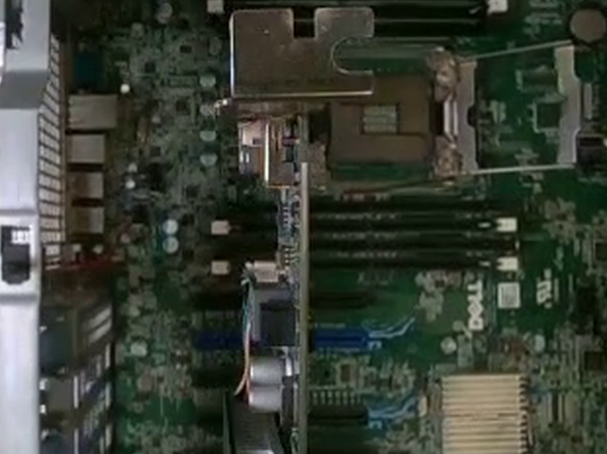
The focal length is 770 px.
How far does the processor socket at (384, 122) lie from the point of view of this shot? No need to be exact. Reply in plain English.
About 0.42m from the camera.

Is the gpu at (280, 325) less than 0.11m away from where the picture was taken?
no

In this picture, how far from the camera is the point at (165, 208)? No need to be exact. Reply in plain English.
Its depth is about 0.40m.

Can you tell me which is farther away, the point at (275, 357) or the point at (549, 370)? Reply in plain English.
That would be the point at (549, 370).

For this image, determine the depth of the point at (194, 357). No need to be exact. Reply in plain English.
0.41m or so.

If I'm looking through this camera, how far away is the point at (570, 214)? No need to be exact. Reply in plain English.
Roughly 0.43m from the viewpoint.

